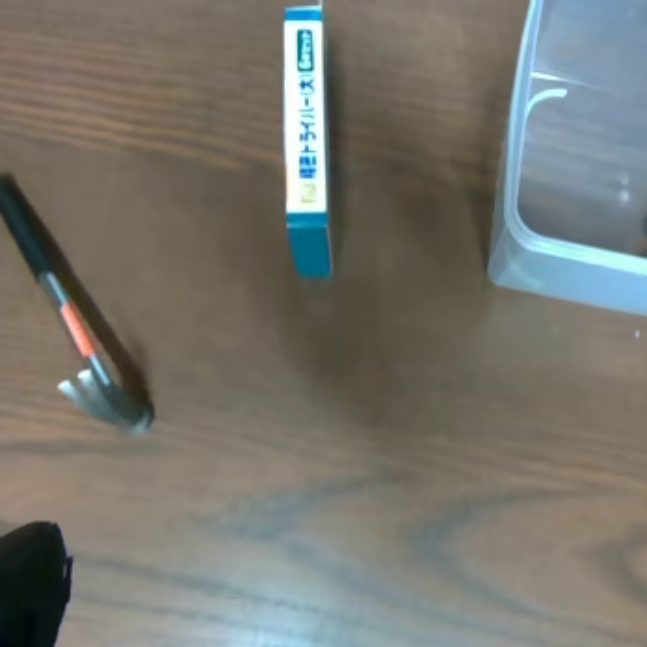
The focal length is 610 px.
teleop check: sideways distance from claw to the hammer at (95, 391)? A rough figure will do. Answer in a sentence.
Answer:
Compared with the fingertips, the hammer at (95, 391) sits off to the side by 15 centimeters to the left.
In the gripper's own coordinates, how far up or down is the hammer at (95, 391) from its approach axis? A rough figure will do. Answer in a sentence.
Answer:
In the tool frame, the vertical correction needed to align with the hammer at (95, 391) is 8 centimeters down.
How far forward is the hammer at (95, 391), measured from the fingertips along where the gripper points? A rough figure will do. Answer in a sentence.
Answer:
Moving straight along its axis, the tool tip reaches the level of the hammer at (95, 391) after 18 centimeters.
